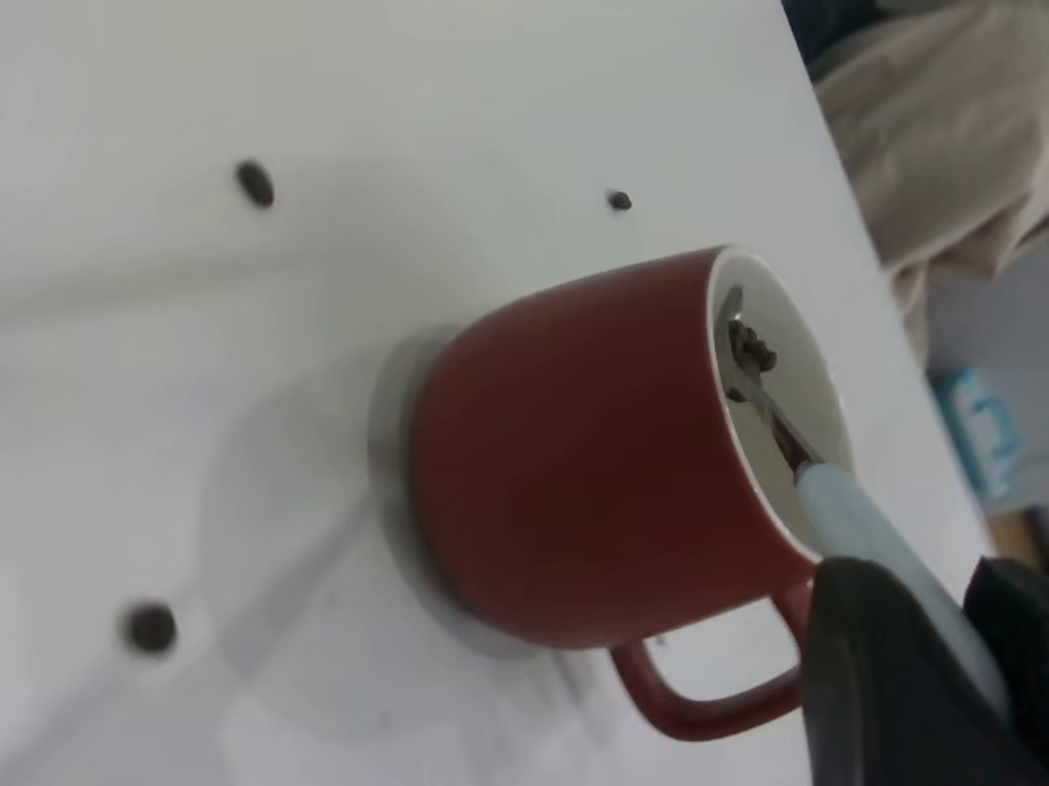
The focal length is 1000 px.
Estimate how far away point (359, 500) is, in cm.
23.3
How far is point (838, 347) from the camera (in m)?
0.607
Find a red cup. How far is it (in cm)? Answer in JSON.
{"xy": [607, 506], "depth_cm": 21.2}
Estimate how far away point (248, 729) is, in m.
0.191
